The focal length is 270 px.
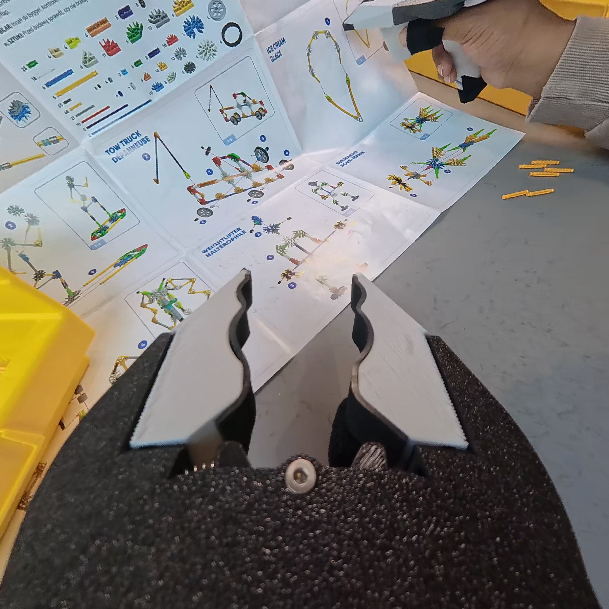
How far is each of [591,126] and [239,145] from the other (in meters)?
0.347

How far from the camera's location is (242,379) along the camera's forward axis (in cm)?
7.6

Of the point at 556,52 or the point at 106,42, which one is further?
the point at 556,52

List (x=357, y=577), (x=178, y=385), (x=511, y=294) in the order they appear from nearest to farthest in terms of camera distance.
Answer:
(x=357, y=577)
(x=178, y=385)
(x=511, y=294)

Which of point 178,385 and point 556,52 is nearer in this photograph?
point 178,385

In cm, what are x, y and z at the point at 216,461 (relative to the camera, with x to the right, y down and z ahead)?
(-2.0, 3.5, 6.1)

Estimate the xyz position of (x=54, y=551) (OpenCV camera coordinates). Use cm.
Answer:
(-4.2, 4.1, 4.6)

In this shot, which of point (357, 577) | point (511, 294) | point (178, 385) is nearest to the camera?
point (357, 577)

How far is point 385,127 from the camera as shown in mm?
341

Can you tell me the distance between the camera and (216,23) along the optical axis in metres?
0.238

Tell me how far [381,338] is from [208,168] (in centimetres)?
27.9

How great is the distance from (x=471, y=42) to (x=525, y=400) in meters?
0.317

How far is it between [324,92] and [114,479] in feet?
1.276

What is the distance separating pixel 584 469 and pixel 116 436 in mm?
207

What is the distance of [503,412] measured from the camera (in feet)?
0.223

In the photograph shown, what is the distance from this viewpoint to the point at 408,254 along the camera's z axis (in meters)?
0.229

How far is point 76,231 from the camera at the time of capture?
250 millimetres

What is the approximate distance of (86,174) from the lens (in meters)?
0.247

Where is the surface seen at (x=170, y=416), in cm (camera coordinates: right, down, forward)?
(-3.3, 2.7, 6.7)

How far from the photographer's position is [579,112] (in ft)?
0.836

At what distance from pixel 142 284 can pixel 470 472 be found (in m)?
0.246

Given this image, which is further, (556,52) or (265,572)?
(556,52)

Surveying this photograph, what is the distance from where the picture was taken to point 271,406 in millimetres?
166
